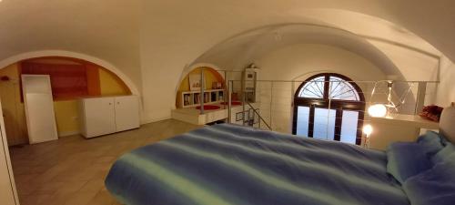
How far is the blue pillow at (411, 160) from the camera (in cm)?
120.2
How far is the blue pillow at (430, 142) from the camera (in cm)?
135.3
